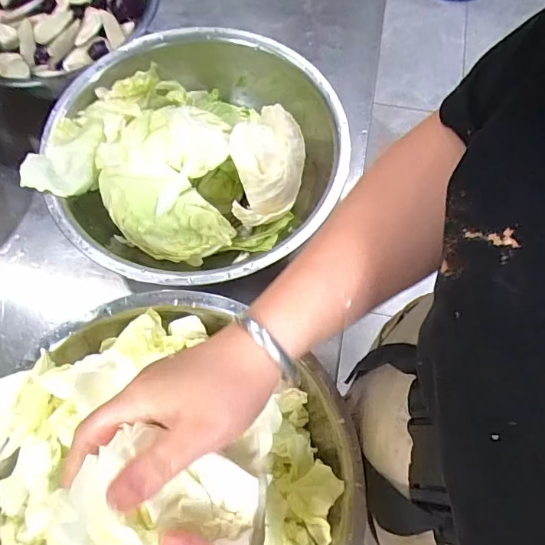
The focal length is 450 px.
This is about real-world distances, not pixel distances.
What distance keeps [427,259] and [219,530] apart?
0.21 m

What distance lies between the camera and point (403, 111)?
1.77 metres

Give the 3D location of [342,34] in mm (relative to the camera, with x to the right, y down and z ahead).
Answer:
(113, -383, 726)

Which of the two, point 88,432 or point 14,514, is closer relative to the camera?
point 88,432

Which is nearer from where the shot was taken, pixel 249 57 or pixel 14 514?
pixel 14 514

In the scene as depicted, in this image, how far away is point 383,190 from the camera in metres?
0.31

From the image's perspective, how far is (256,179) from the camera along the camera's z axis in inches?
19.82

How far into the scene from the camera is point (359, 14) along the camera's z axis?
738 millimetres

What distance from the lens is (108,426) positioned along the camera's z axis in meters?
0.26

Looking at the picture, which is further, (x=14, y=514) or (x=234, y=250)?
(x=234, y=250)

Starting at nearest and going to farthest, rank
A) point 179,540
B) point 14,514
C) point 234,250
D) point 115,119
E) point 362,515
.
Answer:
point 179,540, point 362,515, point 14,514, point 115,119, point 234,250

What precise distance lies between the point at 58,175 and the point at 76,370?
0.739 feet

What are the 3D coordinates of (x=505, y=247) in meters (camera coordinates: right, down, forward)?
(0.102, -0.011, 0.198)

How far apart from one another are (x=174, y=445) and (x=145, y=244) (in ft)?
1.10

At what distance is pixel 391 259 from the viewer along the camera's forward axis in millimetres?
292

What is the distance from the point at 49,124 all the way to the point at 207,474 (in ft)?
1.43

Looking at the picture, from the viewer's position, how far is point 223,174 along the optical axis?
545 mm

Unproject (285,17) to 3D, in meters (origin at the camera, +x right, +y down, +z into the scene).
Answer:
(0.022, -0.425, 0.755)

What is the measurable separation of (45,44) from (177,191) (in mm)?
355

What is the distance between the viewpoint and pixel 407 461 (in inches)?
12.25

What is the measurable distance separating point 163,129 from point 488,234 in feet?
1.23

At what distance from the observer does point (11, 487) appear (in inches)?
16.17

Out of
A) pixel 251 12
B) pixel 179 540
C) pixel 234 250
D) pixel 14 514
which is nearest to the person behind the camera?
pixel 179 540
